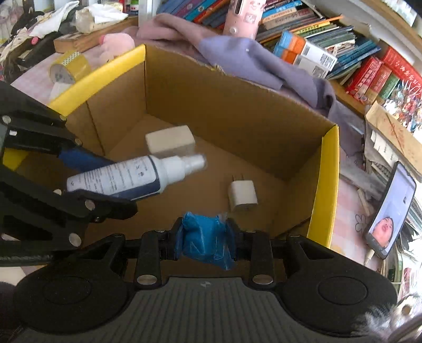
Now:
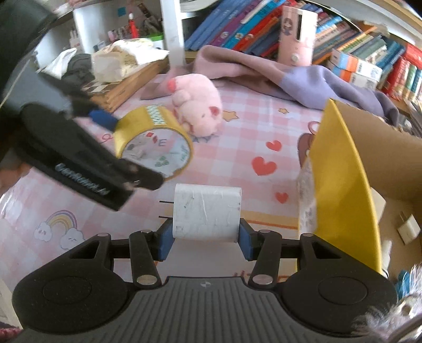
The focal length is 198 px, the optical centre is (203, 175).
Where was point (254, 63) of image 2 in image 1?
[182, 29]
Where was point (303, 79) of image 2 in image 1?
[219, 45]
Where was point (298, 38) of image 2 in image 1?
[237, 13]
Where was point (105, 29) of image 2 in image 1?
out of view
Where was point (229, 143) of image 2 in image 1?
hidden
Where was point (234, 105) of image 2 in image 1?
hidden
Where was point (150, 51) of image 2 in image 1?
[111, 13]
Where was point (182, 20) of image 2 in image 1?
out of view
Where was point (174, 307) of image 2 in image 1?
on the gripper
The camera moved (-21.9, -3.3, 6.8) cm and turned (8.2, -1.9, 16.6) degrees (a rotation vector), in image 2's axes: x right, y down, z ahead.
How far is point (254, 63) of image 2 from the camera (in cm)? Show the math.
Match in image 1: (182, 29)
Lens distortion: too large to triangulate
Depth by eye ≈ 33.8 cm
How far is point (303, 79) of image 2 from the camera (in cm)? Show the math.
Match in image 1: (219, 45)
Lens distortion: too large to triangulate
Depth by eye ≈ 31.2 cm
